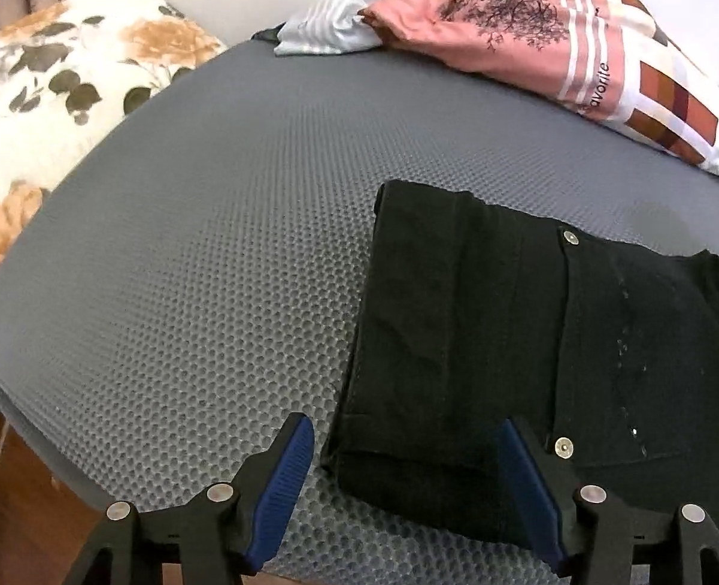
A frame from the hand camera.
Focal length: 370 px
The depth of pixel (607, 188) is 28 cm.
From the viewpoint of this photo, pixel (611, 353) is 15 cm away.
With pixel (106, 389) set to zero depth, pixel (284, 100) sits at 18 cm.
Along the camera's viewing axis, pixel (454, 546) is 13 cm out.
